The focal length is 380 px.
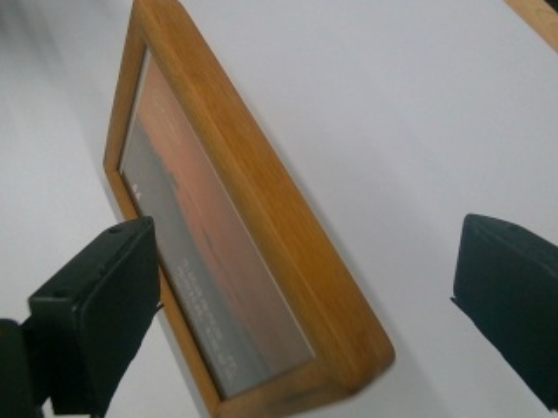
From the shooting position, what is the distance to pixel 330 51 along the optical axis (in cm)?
30.3

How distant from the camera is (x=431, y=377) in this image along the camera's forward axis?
0.218m

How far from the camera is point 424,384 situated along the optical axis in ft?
0.707

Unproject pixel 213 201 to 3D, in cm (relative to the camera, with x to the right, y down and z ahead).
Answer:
(-2.5, -0.3, 14.6)

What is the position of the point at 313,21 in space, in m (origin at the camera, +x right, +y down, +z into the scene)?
(0.028, -0.156, 0.313)

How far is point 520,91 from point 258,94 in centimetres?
21.0

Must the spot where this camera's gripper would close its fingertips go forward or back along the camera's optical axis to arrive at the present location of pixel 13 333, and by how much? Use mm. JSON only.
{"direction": "back", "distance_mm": 53}

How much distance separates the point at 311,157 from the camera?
0.870 feet

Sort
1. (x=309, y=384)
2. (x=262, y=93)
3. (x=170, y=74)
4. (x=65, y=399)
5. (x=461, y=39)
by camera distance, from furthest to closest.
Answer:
(x=461, y=39) > (x=262, y=93) > (x=170, y=74) > (x=309, y=384) > (x=65, y=399)

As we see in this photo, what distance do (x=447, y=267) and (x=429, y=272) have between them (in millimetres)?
13

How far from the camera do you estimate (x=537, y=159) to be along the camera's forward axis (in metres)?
0.281

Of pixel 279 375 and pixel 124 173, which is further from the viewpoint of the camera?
pixel 124 173

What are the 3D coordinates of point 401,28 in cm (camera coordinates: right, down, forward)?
(10.4, -15.2, 31.9)

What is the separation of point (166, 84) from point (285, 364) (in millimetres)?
116

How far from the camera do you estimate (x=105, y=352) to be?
0.227 feet

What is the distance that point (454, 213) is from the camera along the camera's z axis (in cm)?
25.8

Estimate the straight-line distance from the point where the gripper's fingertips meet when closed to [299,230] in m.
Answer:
0.006

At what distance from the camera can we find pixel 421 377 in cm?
21.7

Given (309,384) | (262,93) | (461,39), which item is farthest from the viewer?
(461,39)

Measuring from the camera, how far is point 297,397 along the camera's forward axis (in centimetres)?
12.8

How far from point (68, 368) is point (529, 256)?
0.087m

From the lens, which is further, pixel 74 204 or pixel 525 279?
pixel 74 204

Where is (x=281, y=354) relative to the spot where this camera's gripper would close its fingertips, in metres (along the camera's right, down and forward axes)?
(-0.006, 0.044, 0.018)

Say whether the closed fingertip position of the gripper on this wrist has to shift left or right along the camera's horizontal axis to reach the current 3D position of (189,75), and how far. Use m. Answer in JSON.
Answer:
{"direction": "left", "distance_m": 0.040}

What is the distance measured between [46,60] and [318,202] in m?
0.227

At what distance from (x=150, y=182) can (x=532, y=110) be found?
291 mm

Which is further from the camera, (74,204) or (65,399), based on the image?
(74,204)
